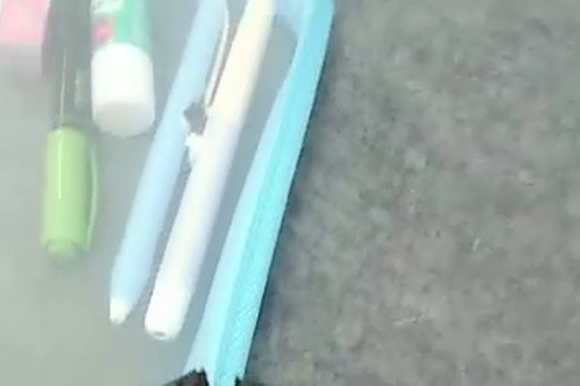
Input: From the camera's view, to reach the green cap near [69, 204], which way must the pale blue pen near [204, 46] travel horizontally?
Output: left
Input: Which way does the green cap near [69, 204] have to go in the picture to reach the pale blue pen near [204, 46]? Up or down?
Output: up
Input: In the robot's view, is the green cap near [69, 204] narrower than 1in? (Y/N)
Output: Y
